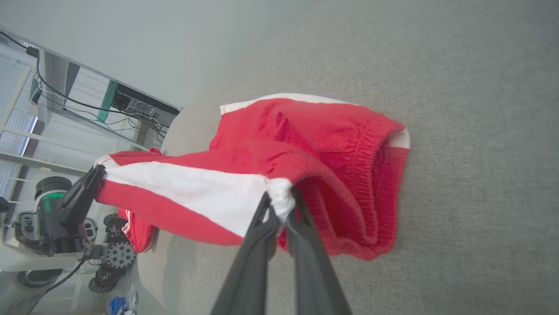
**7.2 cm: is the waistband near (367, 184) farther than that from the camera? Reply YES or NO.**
YES.

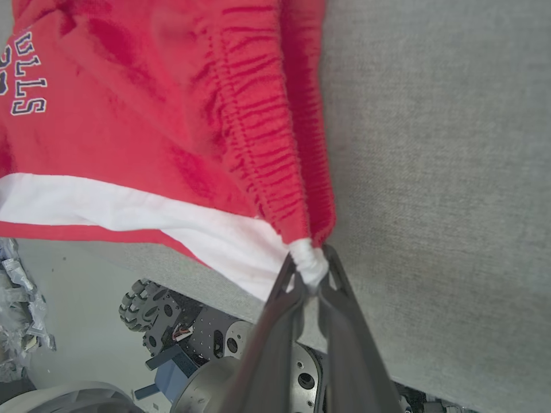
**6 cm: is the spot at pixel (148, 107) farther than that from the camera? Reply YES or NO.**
YES.

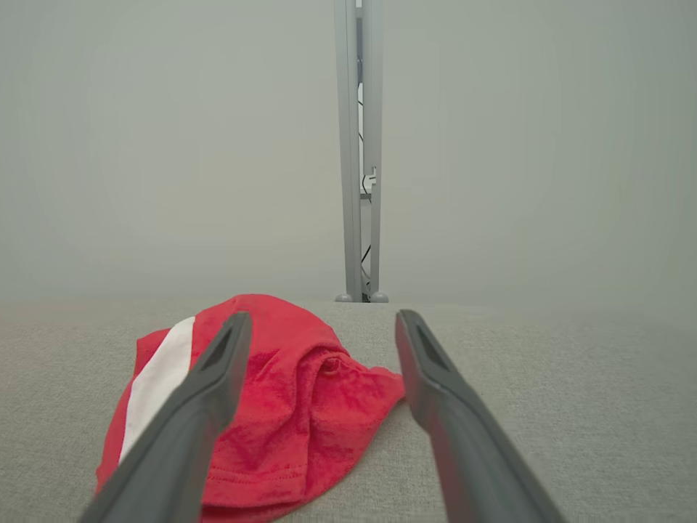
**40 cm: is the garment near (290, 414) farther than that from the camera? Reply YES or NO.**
NO.

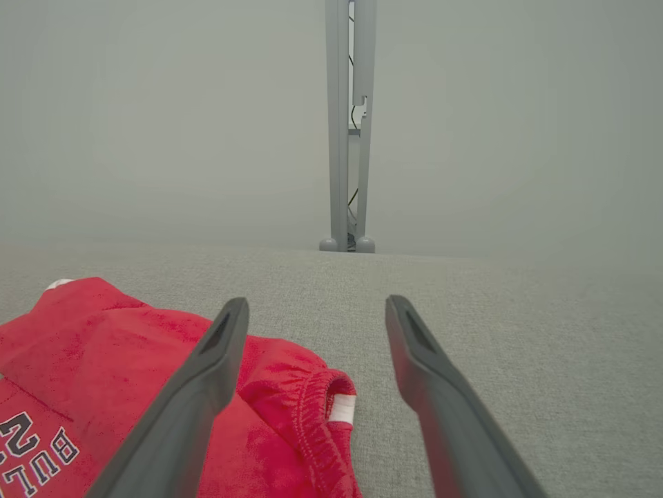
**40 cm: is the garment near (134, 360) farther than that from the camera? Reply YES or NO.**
NO.

